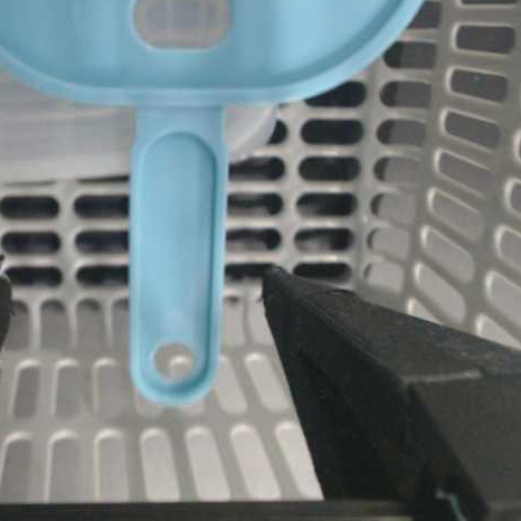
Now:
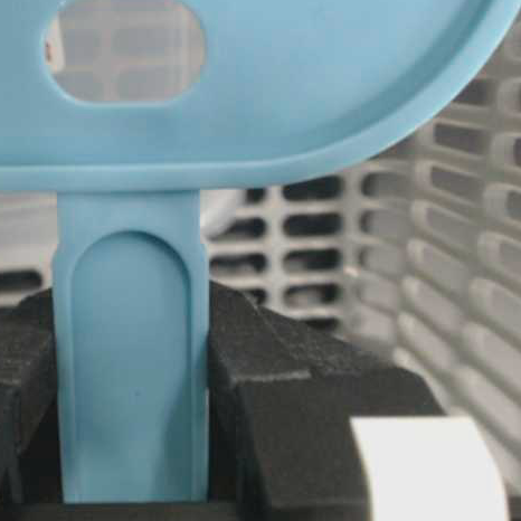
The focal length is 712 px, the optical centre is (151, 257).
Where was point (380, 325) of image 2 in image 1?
[388, 273]
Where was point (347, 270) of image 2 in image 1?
[360, 216]
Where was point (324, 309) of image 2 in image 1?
[335, 255]
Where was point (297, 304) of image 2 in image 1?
[309, 249]
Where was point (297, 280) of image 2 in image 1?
[311, 224]
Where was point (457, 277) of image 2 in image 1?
[471, 223]
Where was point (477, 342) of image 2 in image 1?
[487, 288]
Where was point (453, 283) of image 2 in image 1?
[466, 229]
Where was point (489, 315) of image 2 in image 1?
[501, 260]
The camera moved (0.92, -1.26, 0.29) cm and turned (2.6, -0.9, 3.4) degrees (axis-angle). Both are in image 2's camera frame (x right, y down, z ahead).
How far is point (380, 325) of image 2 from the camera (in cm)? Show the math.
In image 1: (388, 273)
Lens distortion: small
With the camera's turn undone = (388, 273) rotated by (-2.6, 0.9, -3.4) degrees = (402, 291)
Shift in y = 291 − 325 = -34 px
Pixels from centre = 291 − 257 = 34 px
Depth = (focal length × move down − pixels from centre × move ahead) ÷ shift = (712 × (-1.26) − 34 × 0.29) ÷ (-34) = (-897.12 − 9.86) ÷ (-34) = -906.98 ÷ (-34) = 26.7 cm
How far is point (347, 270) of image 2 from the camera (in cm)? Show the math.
In image 1: (360, 216)
Lens distortion: small
With the camera's turn undone = (360, 216) rotated by (-2.6, 0.9, -3.4) degrees = (370, 236)
Shift in y = 236 − 270 = -34 px
Pixels from centre = 236 − 257 = -21 px
Depth = (focal length × move down − pixels from centre × move ahead) ÷ shift = (712 × (-1.26) − (-21) × 0.29) ÷ (-34) = (-897.12 − (-6.09)) ÷ (-34) = -891.03 ÷ (-34) = 26.2 cm
